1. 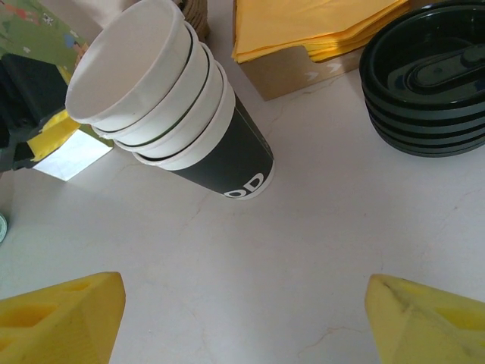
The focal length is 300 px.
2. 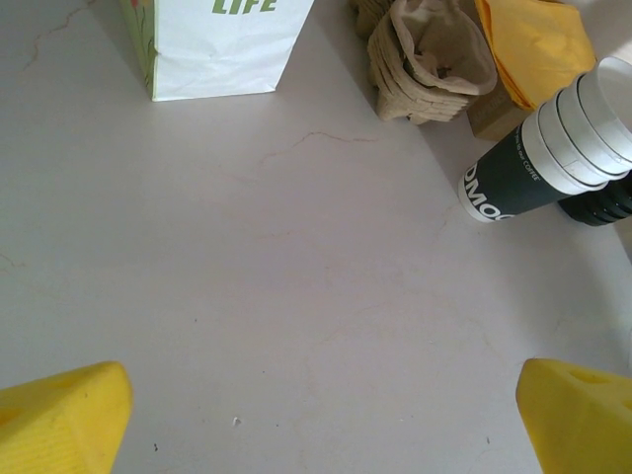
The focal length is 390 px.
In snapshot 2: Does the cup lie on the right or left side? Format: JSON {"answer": "right"}
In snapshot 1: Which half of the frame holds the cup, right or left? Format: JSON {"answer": "left"}
